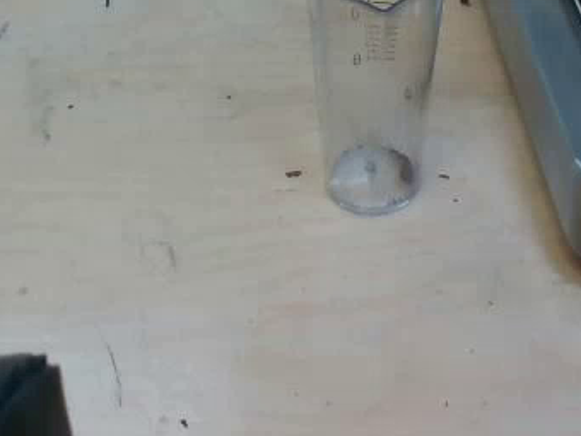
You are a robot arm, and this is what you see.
From where the picture was taken, pixel (161, 55) is about 20.0 inches away.
Of pixel (311, 430) and pixel (170, 117), the one with the larger depth is pixel (170, 117).
Along the camera's viewing axis, pixel (2, 428) is 4.0 inches out.
Pixel (460, 312) is at a depth of 15.6 inches.
Taking depth into account, pixel (161, 55) and pixel (269, 257) are 5.6 inches apart.
Seen from the camera, pixel (569, 86) lies at a depth of 15.9 inches.
The vector from pixel (170, 117) to pixel (2, 428) has a length of 15.1 inches.
The distance between the camera and pixel (269, 257) comes out to 16.4 inches.
